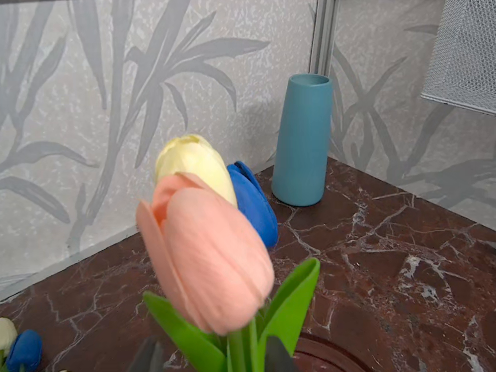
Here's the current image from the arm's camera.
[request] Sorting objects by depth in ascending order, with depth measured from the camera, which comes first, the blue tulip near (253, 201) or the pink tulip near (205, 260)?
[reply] the pink tulip
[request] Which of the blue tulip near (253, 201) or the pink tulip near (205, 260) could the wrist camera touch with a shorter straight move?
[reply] the pink tulip
